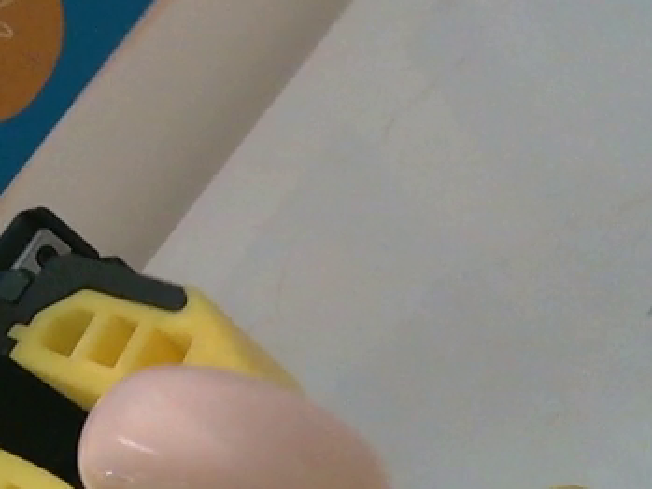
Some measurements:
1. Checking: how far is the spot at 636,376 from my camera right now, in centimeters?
Along the camera's viewing axis, the spot at 636,376 is 32.5cm out.
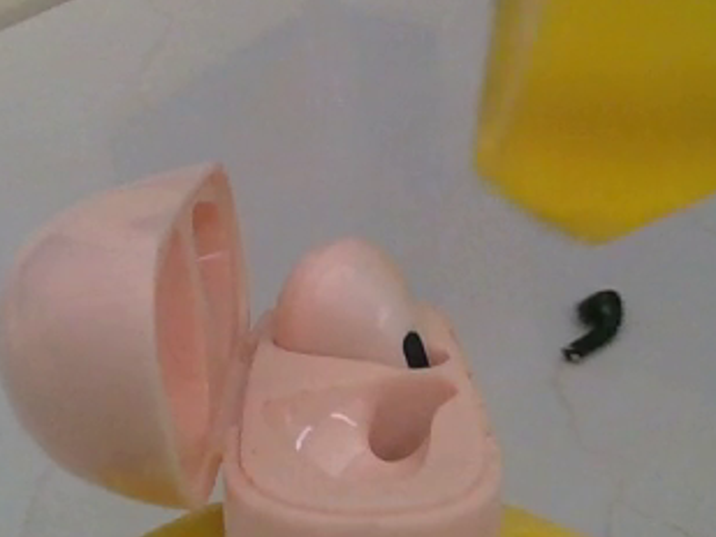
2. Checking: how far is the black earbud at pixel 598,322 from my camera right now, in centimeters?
Along the camera's viewing axis, the black earbud at pixel 598,322 is 31.6cm out.
